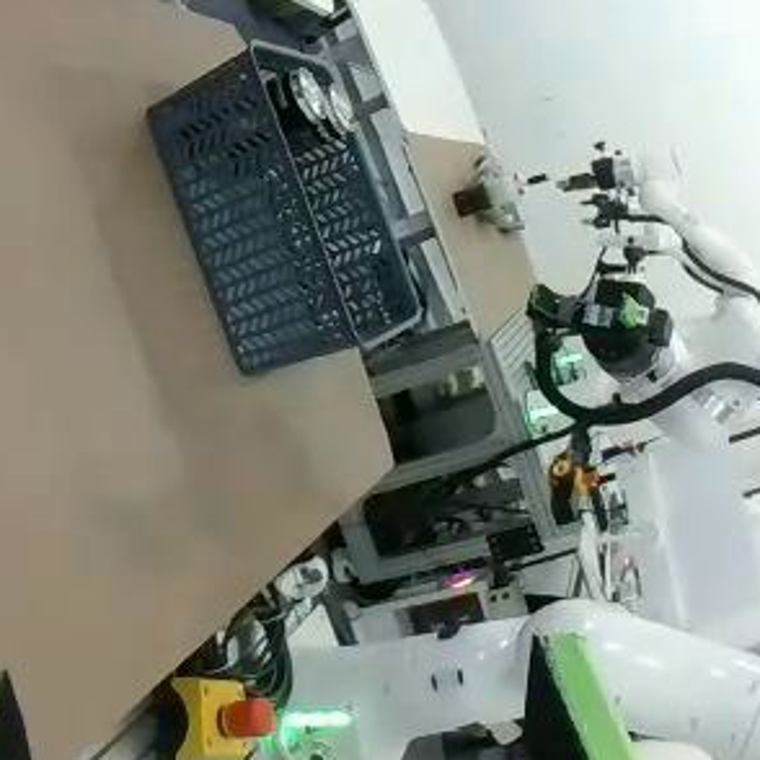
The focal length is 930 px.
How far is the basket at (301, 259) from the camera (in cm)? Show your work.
Physical span ≈ 28.2 cm
Opposite edges: (228, 63), (334, 349)
Span in the image = √((334 - 228)² + (349 - 63)²) = 305 px
Depth = focal length × physical span / span in the image = 930 × 28.2 / 305 = 86.0 cm
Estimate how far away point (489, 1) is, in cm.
358.8
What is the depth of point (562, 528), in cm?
269.8
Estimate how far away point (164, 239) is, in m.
0.830
